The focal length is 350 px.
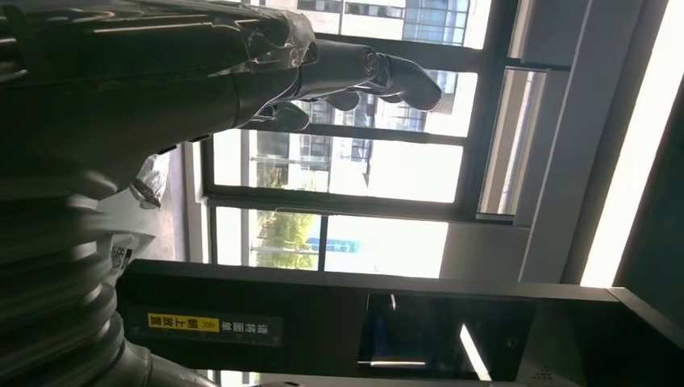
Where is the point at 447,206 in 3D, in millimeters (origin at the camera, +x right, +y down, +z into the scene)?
(789, 83, 2611)

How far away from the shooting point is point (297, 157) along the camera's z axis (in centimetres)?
264.0

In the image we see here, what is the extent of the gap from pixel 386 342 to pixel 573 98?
225.1 cm

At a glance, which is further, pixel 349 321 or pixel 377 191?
pixel 377 191

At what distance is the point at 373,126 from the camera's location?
2.533m

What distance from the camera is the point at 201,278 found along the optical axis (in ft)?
1.389

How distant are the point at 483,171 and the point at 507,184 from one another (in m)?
0.212

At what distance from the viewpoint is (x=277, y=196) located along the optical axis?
2708mm

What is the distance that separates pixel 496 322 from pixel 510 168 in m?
2.349

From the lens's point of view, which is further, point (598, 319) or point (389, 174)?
point (389, 174)

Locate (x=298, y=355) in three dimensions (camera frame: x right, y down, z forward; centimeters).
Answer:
(-5.5, 20.6, 45.0)

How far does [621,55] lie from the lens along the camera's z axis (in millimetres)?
2032

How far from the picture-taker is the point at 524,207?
2433 millimetres

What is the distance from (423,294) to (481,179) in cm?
230.5

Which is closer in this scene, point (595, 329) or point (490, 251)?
point (595, 329)

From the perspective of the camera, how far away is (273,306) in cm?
43.1

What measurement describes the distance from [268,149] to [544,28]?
2005 millimetres

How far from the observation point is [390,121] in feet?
8.253

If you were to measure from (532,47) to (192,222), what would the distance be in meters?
2.625

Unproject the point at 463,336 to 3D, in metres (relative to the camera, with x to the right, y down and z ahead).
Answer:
(0.151, 0.175, 0.430)

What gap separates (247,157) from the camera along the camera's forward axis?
2.666 metres
